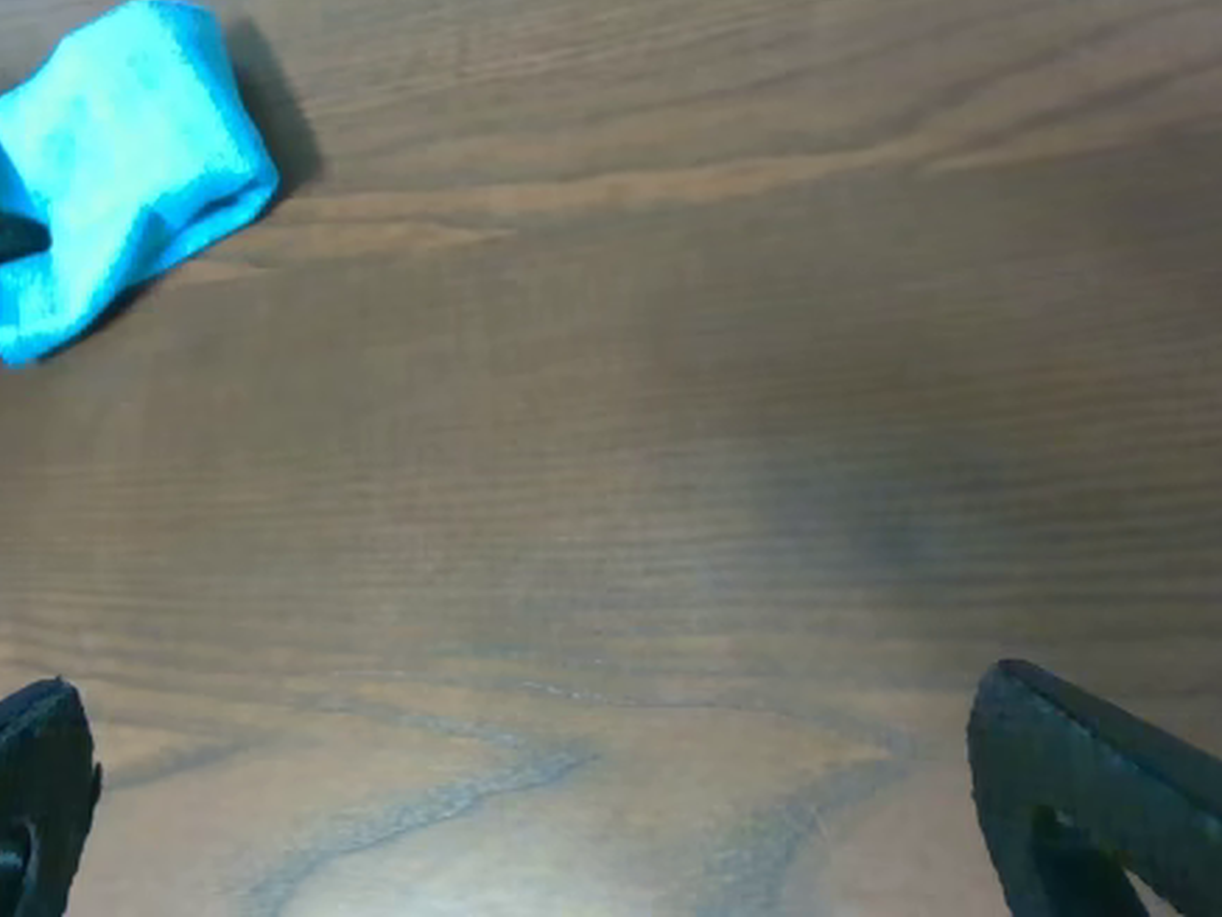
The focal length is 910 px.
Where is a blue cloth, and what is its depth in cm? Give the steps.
Pixel: (121, 157)
Opposite edges: (33, 77), (161, 271)
Size in the image = √((161 - 33)² + (271 - 77)²) = 232 px
Physical size ≈ 9.6 cm
Distance = focal length · physical size / size in the image = 910 · 9.6 / 232 = 37.7 cm
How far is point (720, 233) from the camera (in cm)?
30.9
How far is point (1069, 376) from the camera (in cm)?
25.6
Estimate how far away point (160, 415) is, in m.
0.357
